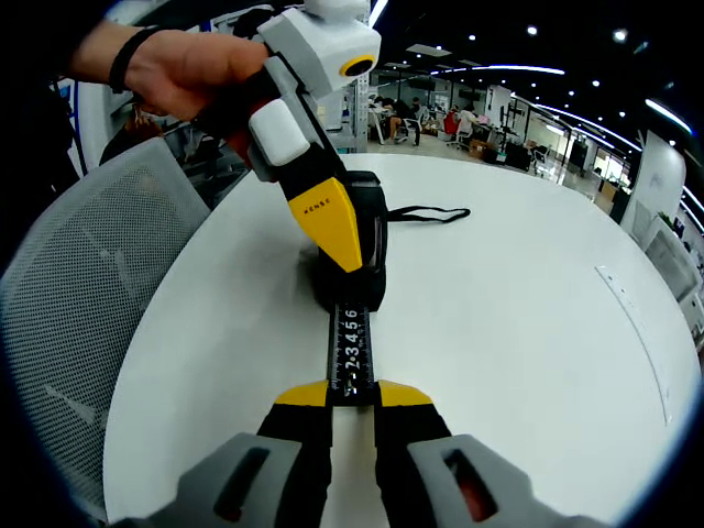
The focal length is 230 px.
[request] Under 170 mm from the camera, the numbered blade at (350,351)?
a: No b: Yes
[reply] b
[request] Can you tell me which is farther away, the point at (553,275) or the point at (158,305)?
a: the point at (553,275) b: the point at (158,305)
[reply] a
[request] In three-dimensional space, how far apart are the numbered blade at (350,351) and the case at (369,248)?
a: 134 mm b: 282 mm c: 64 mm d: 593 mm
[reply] c
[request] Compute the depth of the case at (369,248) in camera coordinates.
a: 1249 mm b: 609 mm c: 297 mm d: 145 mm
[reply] d
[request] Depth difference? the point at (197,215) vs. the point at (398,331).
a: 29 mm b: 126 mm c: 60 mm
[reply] b
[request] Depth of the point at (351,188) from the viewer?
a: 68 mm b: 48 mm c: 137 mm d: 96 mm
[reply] c
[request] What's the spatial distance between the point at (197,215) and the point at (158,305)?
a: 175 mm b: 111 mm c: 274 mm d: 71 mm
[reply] a
